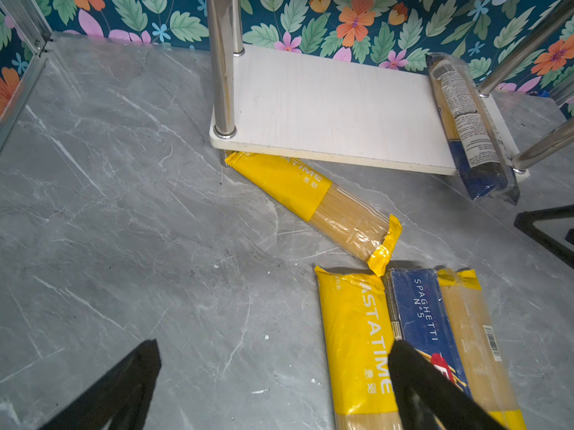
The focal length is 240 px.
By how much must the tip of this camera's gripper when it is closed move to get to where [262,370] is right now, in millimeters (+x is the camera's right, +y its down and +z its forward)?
(-24, 116, 181)

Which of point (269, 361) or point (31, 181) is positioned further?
point (31, 181)

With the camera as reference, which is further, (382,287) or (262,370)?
(382,287)

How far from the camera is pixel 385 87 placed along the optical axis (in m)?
0.424

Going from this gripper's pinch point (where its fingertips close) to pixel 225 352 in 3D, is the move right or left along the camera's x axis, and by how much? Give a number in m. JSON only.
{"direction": "left", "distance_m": 0.067}

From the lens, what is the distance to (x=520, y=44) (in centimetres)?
40.6

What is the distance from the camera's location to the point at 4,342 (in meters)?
0.237

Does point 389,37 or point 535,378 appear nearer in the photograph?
point 535,378

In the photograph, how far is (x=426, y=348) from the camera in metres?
0.284

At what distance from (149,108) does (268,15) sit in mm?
280

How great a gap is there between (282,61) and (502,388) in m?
0.510

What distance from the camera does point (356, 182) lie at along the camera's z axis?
412 mm

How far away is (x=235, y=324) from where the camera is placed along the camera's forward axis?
28.8 cm

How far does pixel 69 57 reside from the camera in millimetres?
407

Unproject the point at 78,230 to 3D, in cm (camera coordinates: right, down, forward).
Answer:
(-26.8, 1.9, 29.6)

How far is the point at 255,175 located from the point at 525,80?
0.747m

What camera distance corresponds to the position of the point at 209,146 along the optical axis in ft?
1.267

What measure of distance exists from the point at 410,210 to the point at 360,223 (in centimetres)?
12.4

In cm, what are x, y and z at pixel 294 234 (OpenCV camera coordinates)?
(0.9, 2.7, 35.2)

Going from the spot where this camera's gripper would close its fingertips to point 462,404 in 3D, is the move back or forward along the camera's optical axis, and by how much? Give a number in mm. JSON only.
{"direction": "back", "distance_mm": 30}

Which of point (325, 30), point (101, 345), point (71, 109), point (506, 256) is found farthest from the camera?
point (325, 30)

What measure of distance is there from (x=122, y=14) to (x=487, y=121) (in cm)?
64.9

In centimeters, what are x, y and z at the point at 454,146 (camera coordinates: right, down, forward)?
(25.4, -9.8, 38.1)

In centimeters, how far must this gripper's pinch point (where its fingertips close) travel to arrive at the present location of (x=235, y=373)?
21.6

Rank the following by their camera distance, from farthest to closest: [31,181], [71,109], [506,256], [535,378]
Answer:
[506,256], [71,109], [535,378], [31,181]

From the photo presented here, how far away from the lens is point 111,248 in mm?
295

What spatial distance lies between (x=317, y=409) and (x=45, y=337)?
30.7cm
